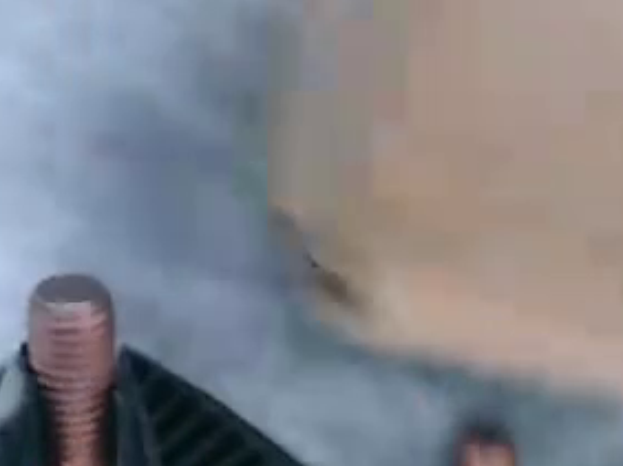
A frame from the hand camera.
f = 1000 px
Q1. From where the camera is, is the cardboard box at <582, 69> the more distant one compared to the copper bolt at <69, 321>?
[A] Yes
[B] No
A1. [A] Yes

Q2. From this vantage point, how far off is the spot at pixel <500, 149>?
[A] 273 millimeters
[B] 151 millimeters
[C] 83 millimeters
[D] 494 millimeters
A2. [B] 151 millimeters

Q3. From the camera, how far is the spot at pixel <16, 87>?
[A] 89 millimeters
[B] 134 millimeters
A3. [B] 134 millimeters

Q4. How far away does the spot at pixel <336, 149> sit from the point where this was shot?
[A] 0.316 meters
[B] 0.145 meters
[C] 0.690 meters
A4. [B] 0.145 meters

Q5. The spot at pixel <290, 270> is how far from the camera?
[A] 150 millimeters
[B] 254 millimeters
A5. [A] 150 millimeters

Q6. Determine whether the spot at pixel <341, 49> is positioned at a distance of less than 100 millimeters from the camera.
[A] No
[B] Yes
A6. [A] No

